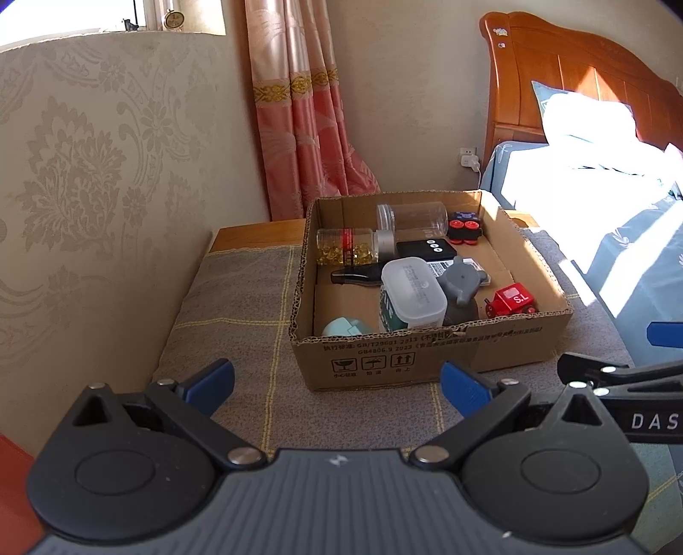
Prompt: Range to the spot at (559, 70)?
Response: 36.2in.

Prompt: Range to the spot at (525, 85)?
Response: 38.5in.

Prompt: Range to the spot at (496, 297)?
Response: 11.9in.

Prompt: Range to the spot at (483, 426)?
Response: 2.7in.

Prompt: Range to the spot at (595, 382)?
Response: 4.4in.

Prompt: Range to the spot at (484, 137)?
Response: 52.4in.

